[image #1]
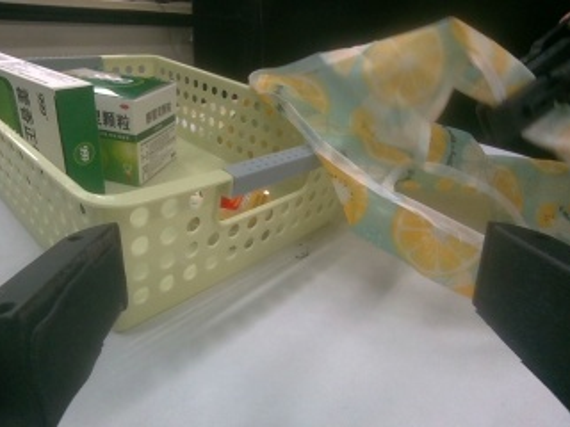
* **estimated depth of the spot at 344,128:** 26 cm.
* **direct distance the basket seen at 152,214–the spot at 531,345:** 14 cm.
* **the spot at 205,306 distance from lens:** 22 cm.
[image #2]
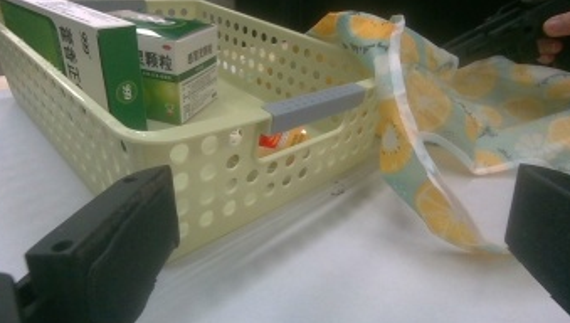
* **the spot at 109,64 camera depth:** 25 cm.
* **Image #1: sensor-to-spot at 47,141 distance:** 25 cm.
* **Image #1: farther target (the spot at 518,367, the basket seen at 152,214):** The spot at 518,367.
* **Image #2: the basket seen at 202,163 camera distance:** 18 cm.
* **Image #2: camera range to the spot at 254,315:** 18 cm.
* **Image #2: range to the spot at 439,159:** 33 cm.
